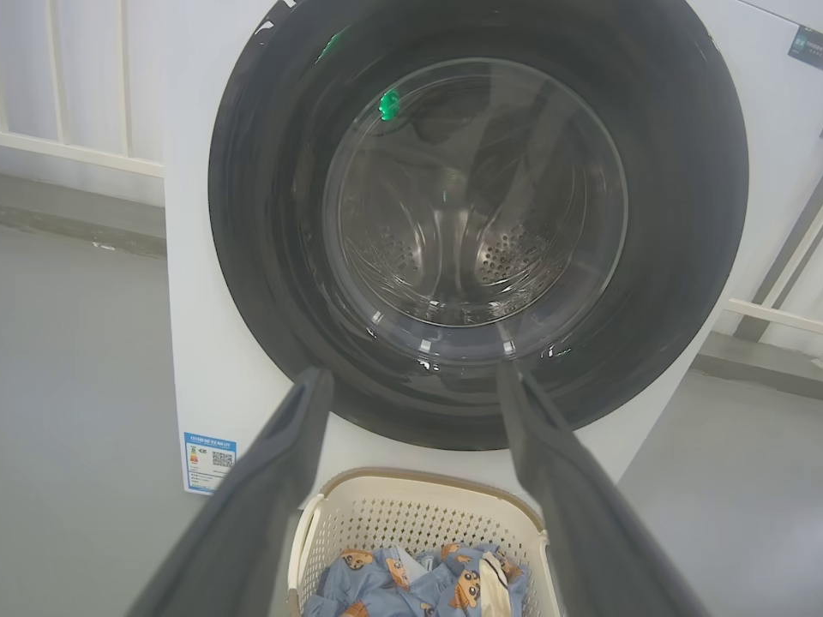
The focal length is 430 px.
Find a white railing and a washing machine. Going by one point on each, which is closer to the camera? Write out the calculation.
White railing: at (55, 151), depth ≈ 108.6 cm
Washing machine: at (482, 176), depth ≈ 41.8 cm
Compare the depths: 41.8 < 108.6
Answer: washing machine
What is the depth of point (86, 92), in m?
1.032
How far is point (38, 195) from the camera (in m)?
1.137
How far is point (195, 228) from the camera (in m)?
0.402
